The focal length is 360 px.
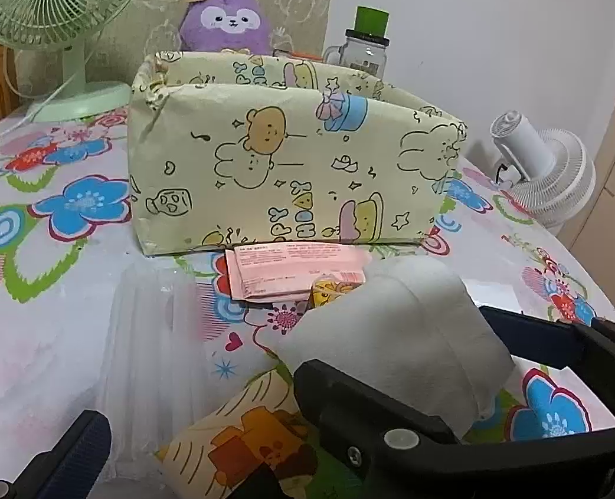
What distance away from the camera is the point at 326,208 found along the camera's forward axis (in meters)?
0.212

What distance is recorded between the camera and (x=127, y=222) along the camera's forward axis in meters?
0.221

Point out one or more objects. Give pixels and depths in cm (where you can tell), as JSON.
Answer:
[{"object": "green-lidded jar", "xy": [364, 46], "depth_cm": 51.8}, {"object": "crumpled clear plastic bag", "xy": [154, 358]}, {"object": "yellow-and-green cartoon packet", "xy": [249, 459], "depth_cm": 8.8}]

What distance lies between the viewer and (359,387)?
8.6 cm

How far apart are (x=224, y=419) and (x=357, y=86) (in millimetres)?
311

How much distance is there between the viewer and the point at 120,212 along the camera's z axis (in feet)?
0.749

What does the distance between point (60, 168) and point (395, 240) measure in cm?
29.3

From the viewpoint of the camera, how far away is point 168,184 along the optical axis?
166 millimetres

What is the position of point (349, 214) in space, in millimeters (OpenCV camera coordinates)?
(25, -21, 221)

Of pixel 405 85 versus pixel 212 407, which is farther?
pixel 405 85

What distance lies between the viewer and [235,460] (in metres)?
0.087

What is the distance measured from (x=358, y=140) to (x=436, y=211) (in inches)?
3.55

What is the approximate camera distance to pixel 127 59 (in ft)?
1.708

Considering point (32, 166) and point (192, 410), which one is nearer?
point (192, 410)

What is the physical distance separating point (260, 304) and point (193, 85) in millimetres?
113

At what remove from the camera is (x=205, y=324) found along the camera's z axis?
0.544 feet

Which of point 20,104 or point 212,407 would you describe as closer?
point 212,407

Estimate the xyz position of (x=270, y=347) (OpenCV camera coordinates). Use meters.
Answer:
(-0.017, 0.045, 0.163)
